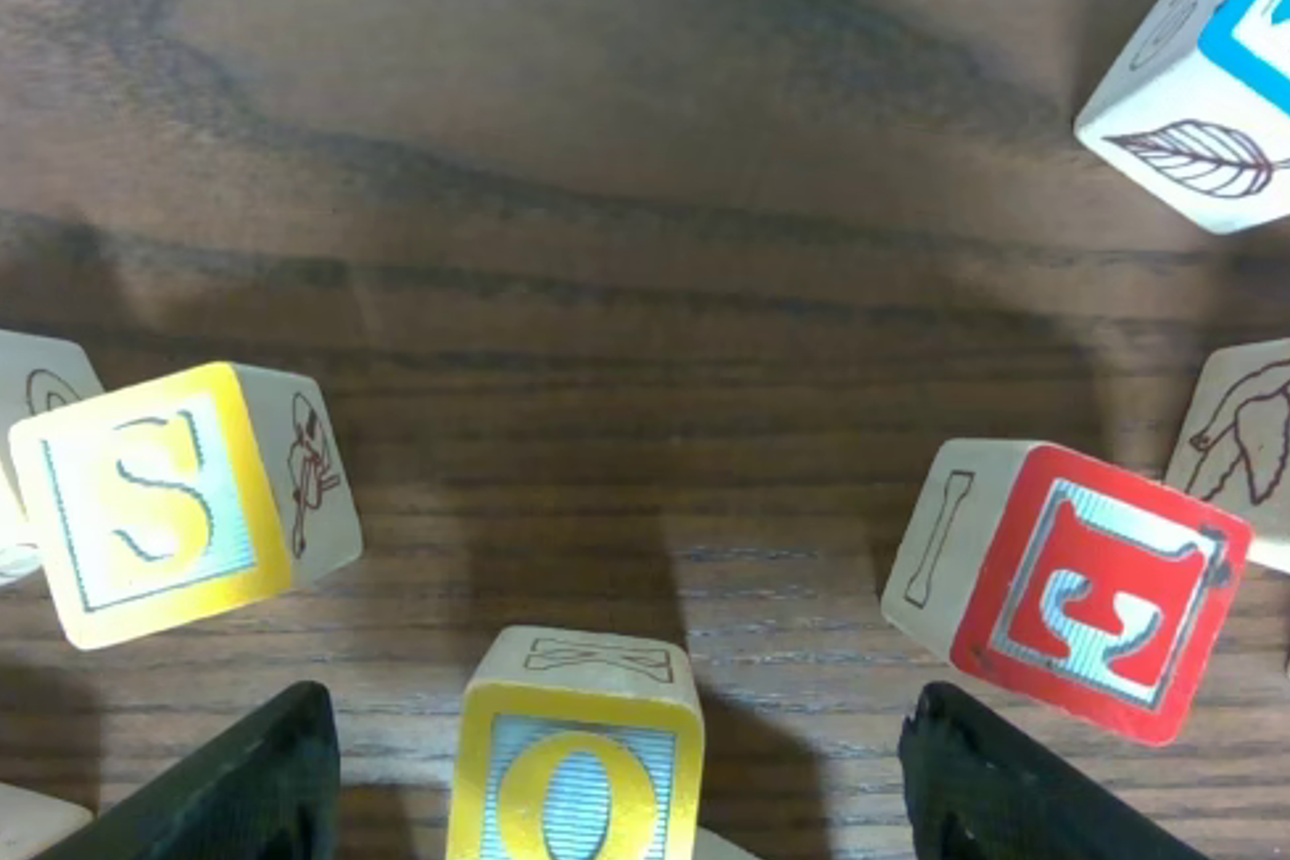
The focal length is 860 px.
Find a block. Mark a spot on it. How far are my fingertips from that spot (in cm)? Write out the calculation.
Where the fingertips would meet: pixel (604, 734), depth ≈ 9.5 cm
Block: pixel (1067, 565), depth ≈ 10.4 cm
Ahead = object depth − fingertip depth = 10.4 − 9.5 = 0.9 cm
Right of the fingertips ≈ 5.6 cm
Down from the fingertips ≈ -1.7 cm
Total distance = √(ahead² + right² + down²) = √(0.9² + 5.6² + (-1.7)²) = 5.9 cm
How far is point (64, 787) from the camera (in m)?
0.135
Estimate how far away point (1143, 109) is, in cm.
11.8
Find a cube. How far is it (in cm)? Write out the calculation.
Position in the image: (180, 470)
Edge pixels: (153, 380), (222, 610)
Size in pixels = √((222 − 153)² + (610 − 380)²) = 240 px
Physical size ≈ 3.0 cm
Depth = focal length × physical size / size in pixels = 860 × 3.0 / 240 = 10.8 cm
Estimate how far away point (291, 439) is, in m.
0.116
